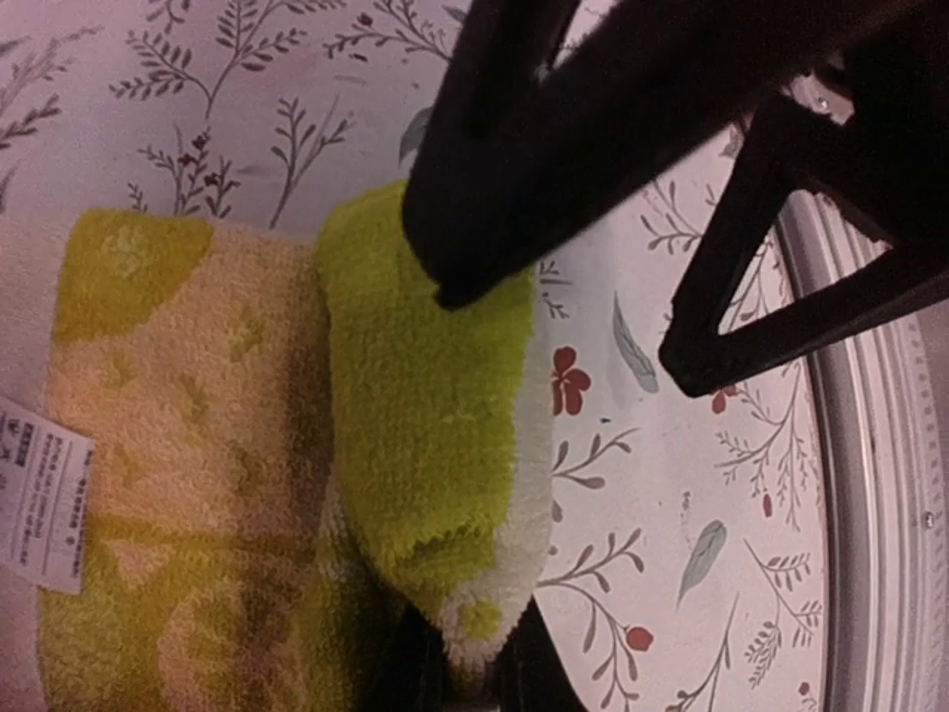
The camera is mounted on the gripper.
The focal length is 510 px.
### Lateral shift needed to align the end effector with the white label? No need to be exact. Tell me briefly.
Probably 77 mm to the left.

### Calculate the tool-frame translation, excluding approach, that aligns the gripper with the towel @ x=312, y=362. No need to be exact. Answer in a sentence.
The gripper should go 30 mm to the left and 45 mm up.

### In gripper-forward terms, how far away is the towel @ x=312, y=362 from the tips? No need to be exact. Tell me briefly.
Looks like 20 mm.

